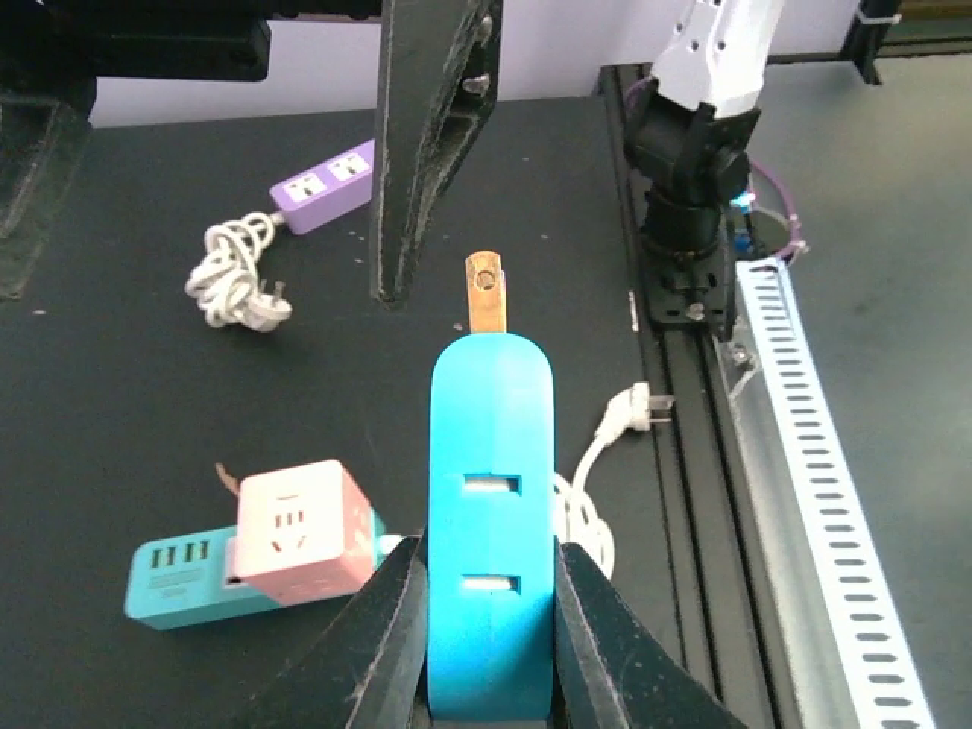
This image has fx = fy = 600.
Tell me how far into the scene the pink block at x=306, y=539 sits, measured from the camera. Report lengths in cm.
31.8
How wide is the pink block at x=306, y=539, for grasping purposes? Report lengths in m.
0.078
